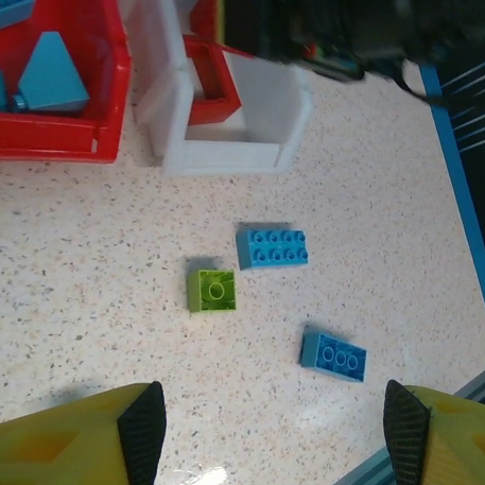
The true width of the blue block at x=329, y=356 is 1.2 in.
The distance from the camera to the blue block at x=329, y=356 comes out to 14.7 in.
